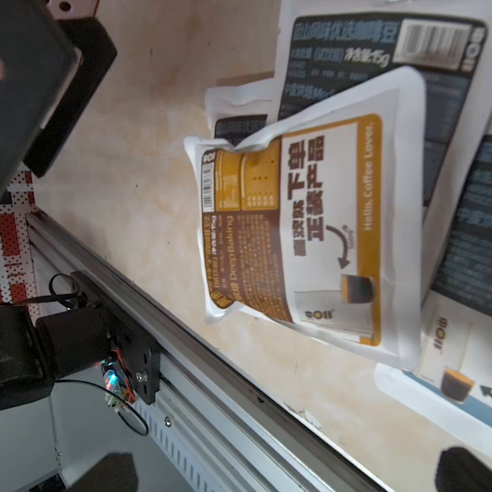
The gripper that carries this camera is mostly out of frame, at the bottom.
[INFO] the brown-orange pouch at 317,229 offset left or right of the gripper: 1.3 centimeters to the right.
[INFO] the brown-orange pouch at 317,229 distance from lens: 13.4 centimeters.
